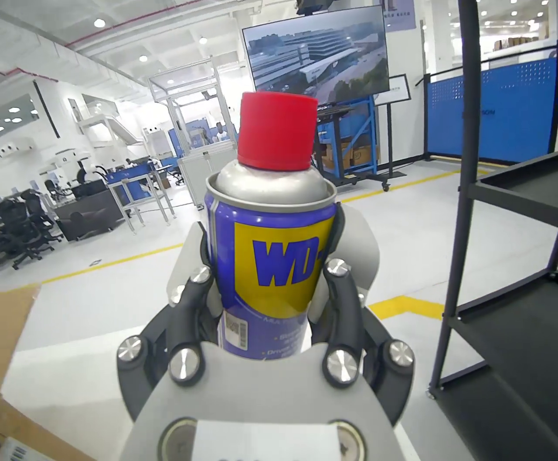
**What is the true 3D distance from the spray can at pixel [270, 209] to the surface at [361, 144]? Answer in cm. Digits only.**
334

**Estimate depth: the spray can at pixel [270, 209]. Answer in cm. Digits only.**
8

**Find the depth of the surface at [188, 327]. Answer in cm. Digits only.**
7

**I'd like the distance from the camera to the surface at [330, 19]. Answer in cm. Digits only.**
202

